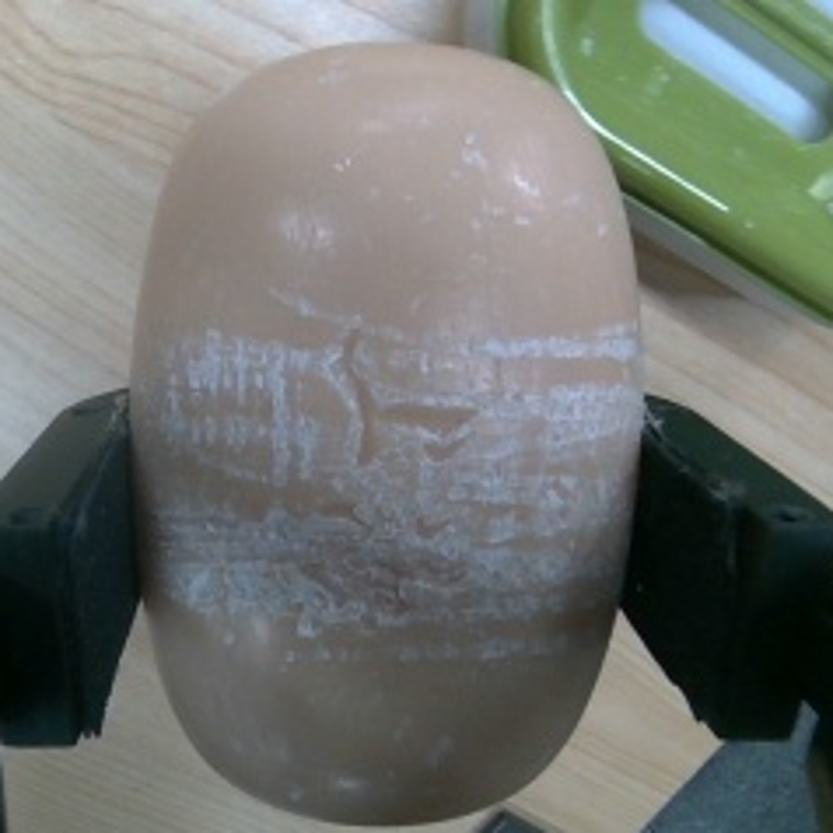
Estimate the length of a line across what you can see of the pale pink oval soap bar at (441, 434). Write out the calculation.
True span ≈ 5.3 cm
Endpoints: (134, 434), (638, 434)
Span in pixels = 638 - 134 = 504 px
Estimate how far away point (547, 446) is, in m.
0.073
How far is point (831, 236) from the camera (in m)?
0.133
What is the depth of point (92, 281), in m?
0.142
